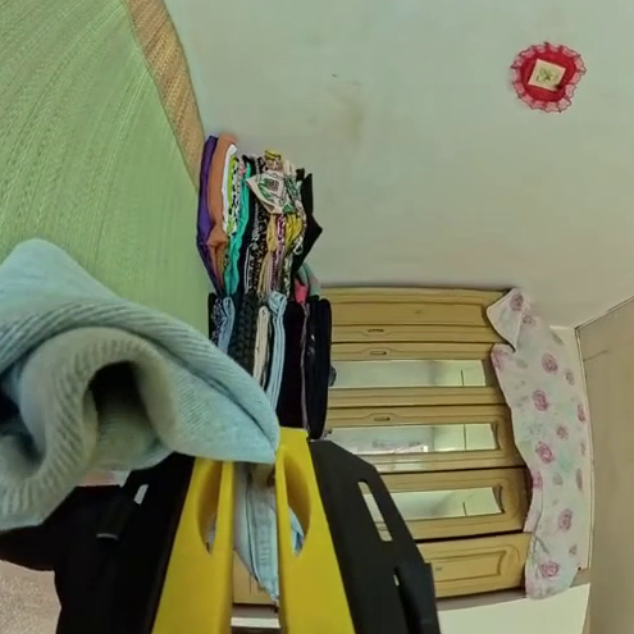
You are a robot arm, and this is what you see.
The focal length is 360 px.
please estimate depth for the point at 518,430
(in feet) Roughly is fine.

7

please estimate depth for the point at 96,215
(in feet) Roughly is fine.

2

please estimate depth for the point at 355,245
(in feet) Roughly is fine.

7

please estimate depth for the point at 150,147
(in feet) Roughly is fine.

3

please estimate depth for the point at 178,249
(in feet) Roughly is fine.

3

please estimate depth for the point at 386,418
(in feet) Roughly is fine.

8

